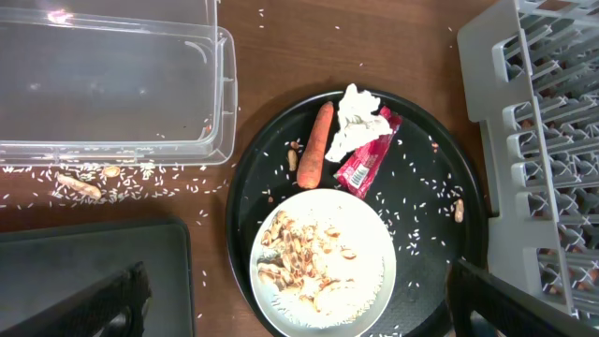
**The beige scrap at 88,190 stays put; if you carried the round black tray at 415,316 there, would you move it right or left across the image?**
left

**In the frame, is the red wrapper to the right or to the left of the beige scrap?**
right

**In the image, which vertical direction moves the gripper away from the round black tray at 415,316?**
up

